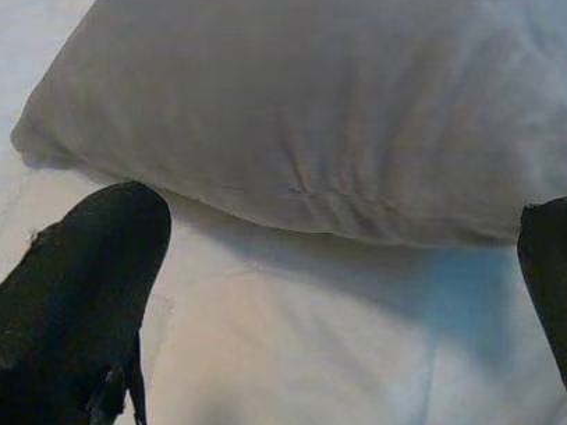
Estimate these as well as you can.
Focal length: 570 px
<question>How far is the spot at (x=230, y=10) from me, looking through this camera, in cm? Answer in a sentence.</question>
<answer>Looking through the camera, the spot at (x=230, y=10) is about 20 cm away.</answer>
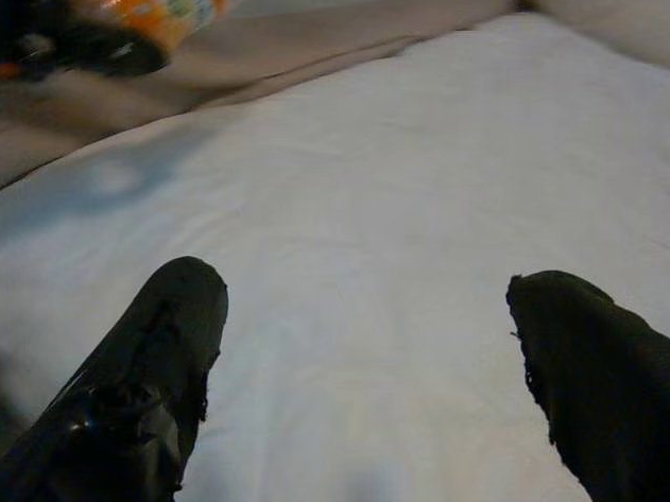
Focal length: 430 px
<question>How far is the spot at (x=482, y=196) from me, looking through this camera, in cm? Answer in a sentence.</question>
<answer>Looking through the camera, the spot at (x=482, y=196) is about 43 cm away.</answer>
